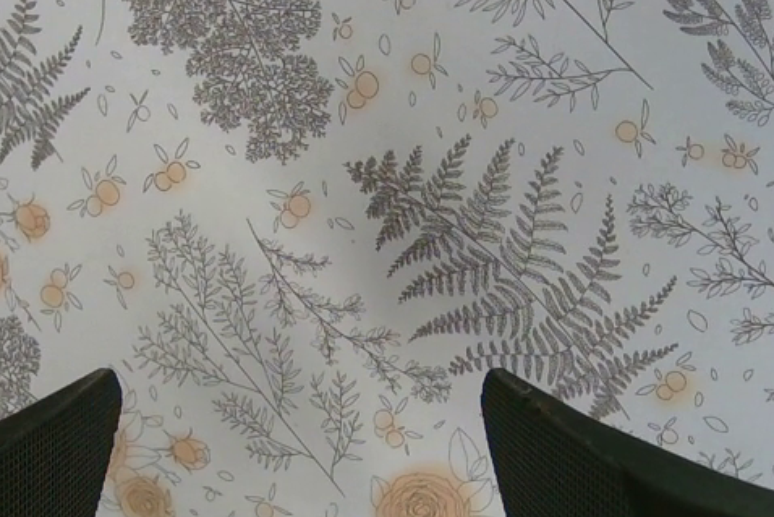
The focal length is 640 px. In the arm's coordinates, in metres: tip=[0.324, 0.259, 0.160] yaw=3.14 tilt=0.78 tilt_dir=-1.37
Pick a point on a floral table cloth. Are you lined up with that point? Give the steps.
Floral table cloth: pixel (274, 149)
Going straight down, the gripper lands at: (366, 310)
Offset right in the picture ≈ -0.042 m
Offset up in the picture ≈ 0.072 m
Picture right, in the arm's axes = (cos(yaw), sin(yaw)) = (cos(3.14), sin(3.14)) = (-1.000, 0.002)
Picture up, in the arm's axes = (-sin(yaw), cos(yaw)) = (-0.002, -1.000)
Move = offset right * picture right + offset up * picture up = -0.042 * (-1.000, 0.002) + 0.072 * (-0.002, -1.000) = (0.042, -0.072) m
New position = tip + move = (0.324, 0.259) + (0.042, -0.072) = (0.366, 0.187) m
Distance to move = sqrt(0.042^2 + (-0.072)^2) = 0.083 m
Lined up (within 0.02 m)? 0.083 >= 0.02, so no
